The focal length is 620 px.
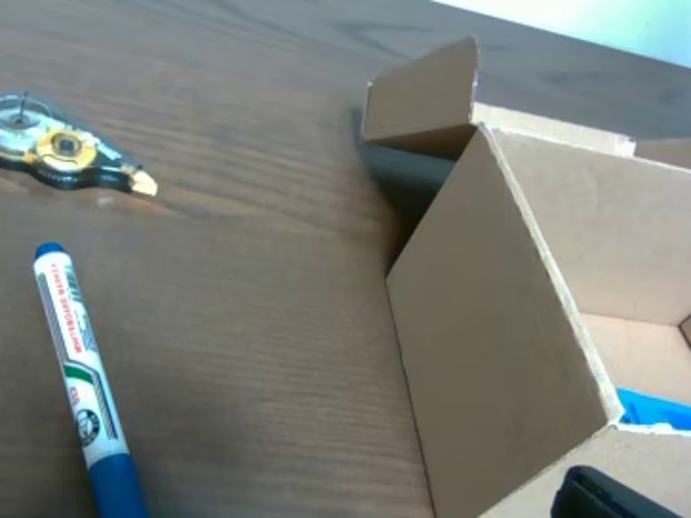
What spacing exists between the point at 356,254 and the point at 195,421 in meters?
0.135

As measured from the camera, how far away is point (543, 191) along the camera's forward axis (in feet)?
0.991

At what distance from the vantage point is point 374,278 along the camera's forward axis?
12.76 inches

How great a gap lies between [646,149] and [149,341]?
13.36 inches

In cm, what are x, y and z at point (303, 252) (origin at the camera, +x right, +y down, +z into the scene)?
(-2.2, -0.3, 31.8)

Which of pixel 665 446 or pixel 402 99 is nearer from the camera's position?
pixel 665 446

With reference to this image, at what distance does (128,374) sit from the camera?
0.772ft

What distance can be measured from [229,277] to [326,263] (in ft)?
0.178

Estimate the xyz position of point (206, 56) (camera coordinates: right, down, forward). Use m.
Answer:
(-0.095, -0.137, 0.413)

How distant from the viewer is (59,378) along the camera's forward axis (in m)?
0.223

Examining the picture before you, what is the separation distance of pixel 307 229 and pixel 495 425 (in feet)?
0.491

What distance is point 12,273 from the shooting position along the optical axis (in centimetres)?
24.5

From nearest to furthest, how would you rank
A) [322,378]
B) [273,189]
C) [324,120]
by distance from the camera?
[322,378] → [273,189] → [324,120]

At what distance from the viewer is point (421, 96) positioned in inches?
11.98

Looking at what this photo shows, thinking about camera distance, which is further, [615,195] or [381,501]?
[615,195]

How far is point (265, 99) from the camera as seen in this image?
0.402 metres

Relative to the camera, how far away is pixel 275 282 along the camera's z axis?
297mm

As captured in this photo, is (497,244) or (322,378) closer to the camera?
(497,244)

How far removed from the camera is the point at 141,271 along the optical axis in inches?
10.69

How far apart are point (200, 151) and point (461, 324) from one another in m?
0.179

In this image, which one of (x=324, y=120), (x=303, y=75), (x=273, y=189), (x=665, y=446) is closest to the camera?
(x=665, y=446)

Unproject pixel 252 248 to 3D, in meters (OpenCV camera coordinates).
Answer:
(-0.047, -0.005, 0.306)

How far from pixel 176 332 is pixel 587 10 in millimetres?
575
